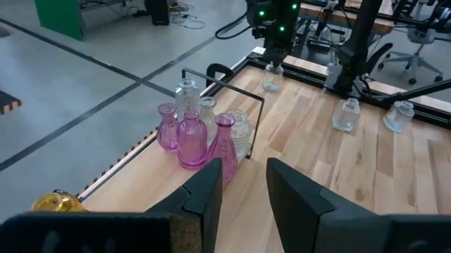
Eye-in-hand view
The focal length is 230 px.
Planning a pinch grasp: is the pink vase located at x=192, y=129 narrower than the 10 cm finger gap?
Yes
